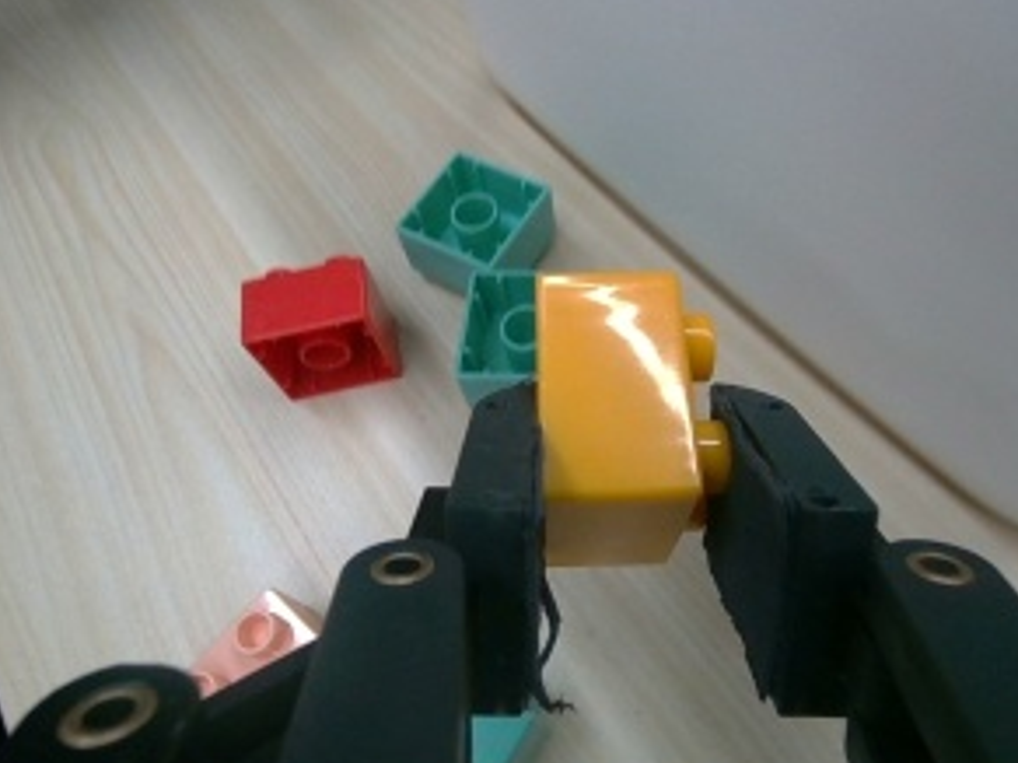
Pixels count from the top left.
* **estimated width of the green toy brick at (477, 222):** 1.5 inches.
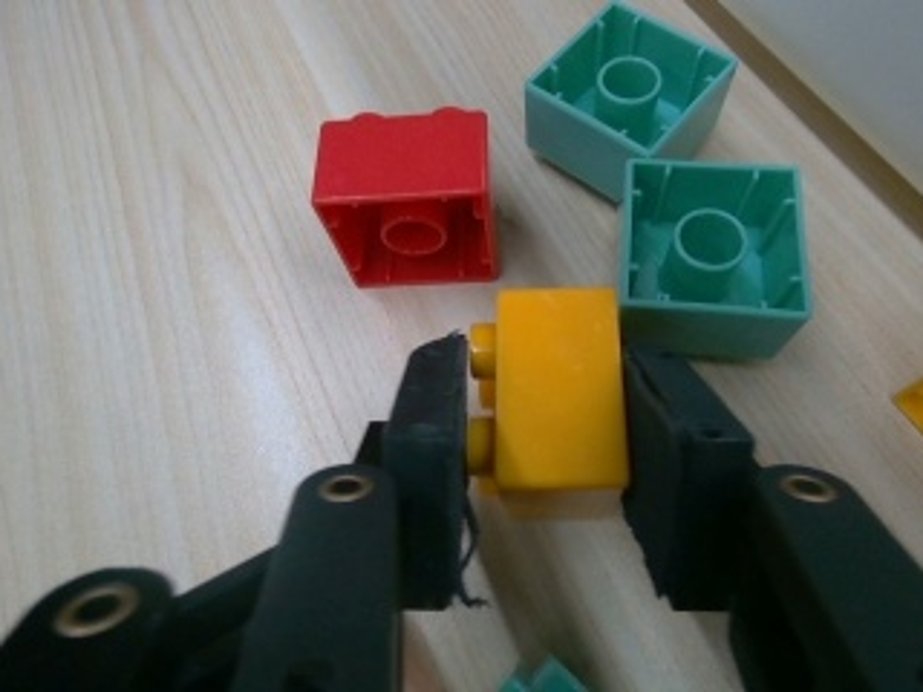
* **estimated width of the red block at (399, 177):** 1.2 inches.
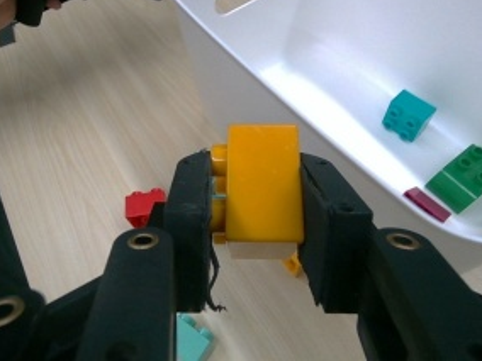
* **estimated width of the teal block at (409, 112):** 1.3 inches.
